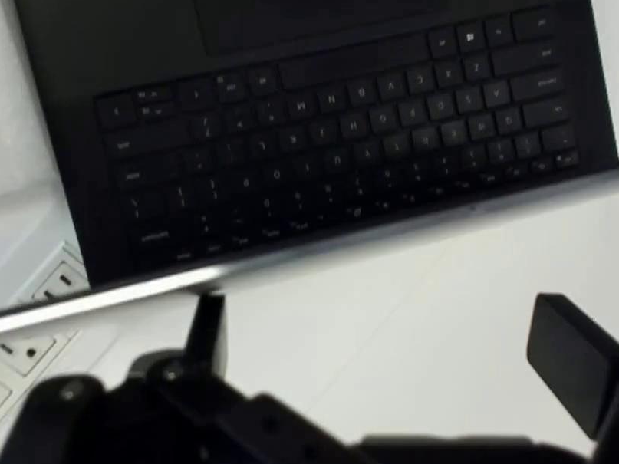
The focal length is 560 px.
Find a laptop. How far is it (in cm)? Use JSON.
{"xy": [286, 109], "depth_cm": 32.1}
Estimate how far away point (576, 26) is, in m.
0.346
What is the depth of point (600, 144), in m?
0.355
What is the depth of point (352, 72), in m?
0.324
